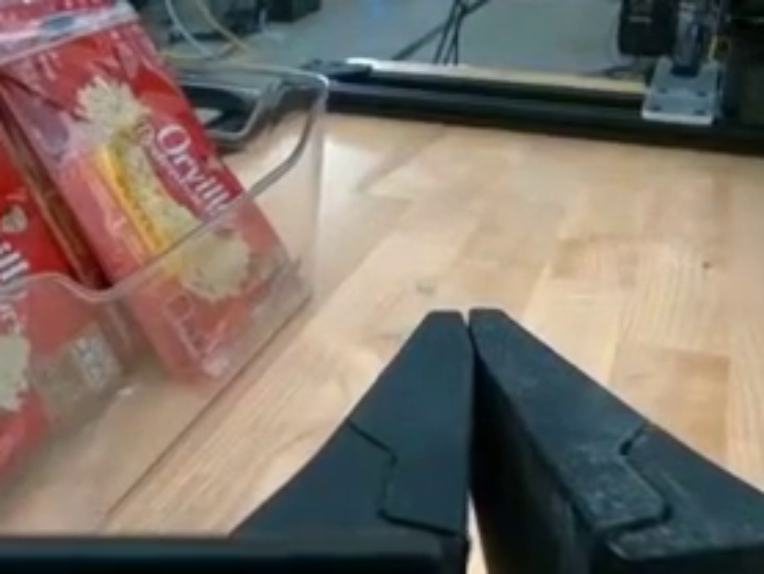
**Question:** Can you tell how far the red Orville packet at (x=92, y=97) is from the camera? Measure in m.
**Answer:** 0.390 m.

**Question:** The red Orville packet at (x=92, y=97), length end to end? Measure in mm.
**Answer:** 158 mm.

